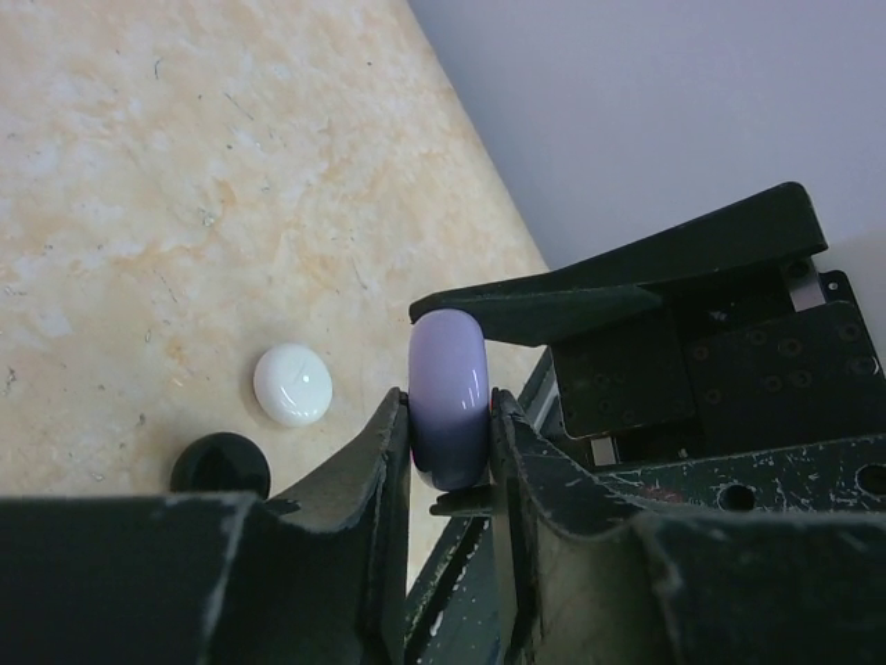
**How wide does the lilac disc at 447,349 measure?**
About 0.02 meters.

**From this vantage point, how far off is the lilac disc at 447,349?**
About 0.13 meters.

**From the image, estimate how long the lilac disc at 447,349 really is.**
About 0.05 meters.

